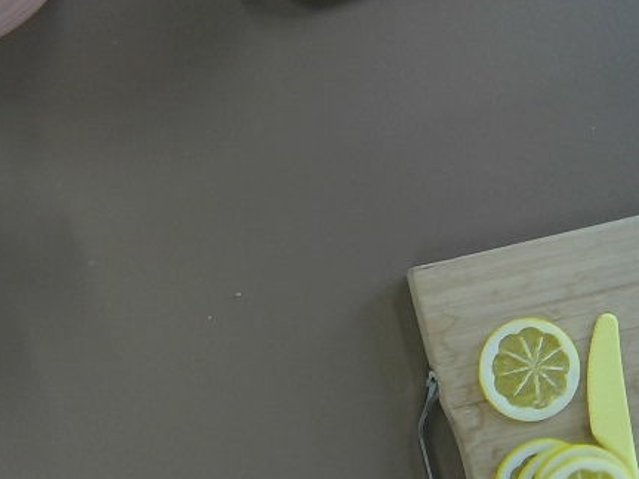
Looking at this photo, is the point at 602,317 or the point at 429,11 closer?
the point at 602,317

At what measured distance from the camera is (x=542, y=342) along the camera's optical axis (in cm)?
40.6

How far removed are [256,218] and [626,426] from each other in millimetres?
246

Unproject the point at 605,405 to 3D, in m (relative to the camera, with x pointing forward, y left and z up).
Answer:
(0.404, -0.164, -0.096)

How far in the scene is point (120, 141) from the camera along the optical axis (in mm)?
422

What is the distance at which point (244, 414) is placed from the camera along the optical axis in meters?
0.407

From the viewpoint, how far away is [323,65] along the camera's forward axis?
1.433ft

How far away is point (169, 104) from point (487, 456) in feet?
0.932

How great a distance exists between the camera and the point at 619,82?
44.8cm

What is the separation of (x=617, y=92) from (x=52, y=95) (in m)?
0.351

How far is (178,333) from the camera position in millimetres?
410

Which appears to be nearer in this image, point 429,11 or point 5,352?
point 5,352

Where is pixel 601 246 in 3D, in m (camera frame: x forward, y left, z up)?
(0.420, -0.165, -0.004)

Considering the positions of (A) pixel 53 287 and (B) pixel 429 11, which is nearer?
(A) pixel 53 287

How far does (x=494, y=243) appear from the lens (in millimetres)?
431

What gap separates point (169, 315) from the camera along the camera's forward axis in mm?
411

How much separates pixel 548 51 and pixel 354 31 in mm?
121

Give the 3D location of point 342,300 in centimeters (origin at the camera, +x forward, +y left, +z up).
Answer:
(42.0, -1.4, -3.7)

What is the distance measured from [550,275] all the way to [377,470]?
0.154 m

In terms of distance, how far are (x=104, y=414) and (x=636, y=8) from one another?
41.5cm

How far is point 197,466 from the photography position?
0.402 meters
